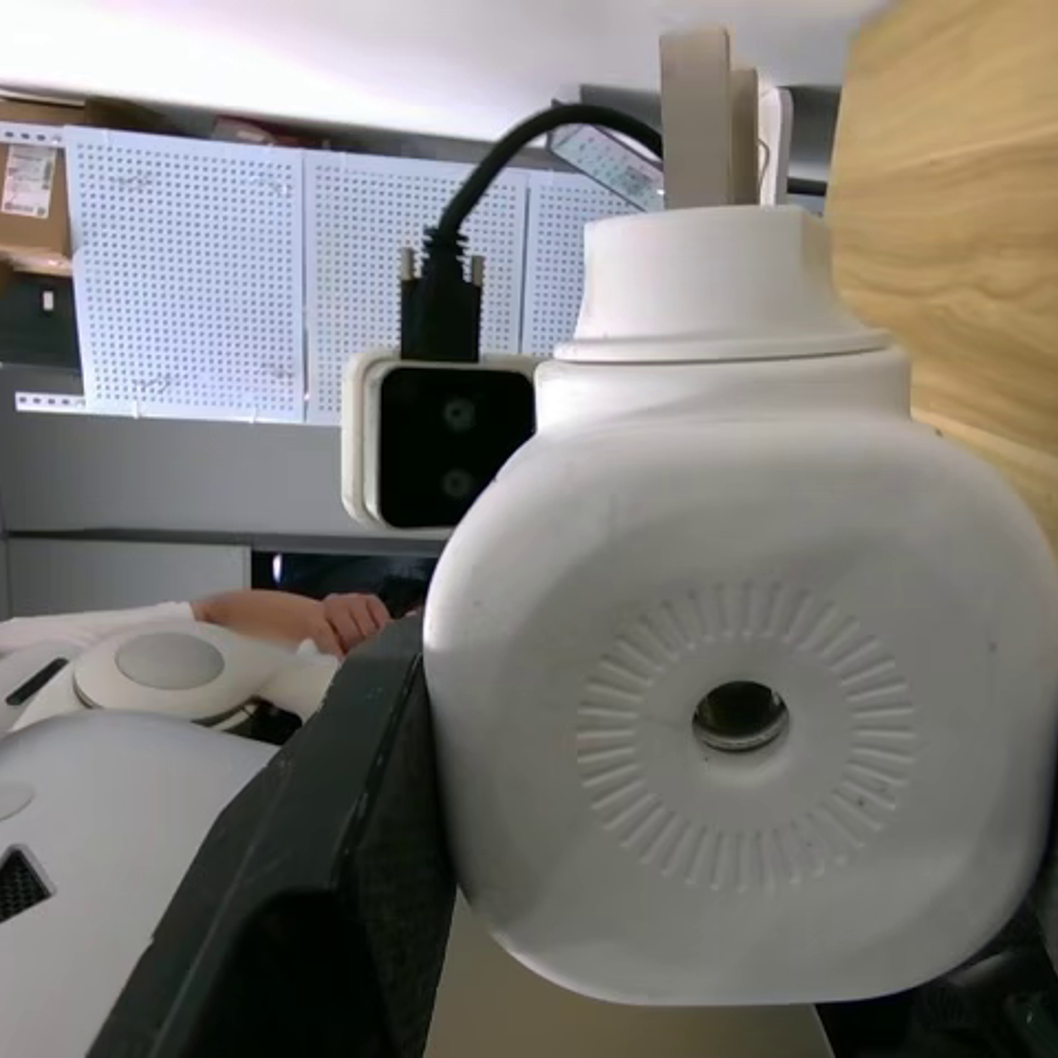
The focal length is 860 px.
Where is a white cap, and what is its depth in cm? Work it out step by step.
Pixel: (728, 281)
Opposite edges: (717, 207), (723, 359)
Apparent span = sqrt((723 - 717)^2 + (359 - 207)^2) = 152 px
Physical span: about 1.3 cm
Depth = focal length * physical span / apparent span = 860 * 1.3 / 152 = 7.4 cm
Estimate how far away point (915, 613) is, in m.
0.07
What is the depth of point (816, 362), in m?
0.07
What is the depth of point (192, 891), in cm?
6.0
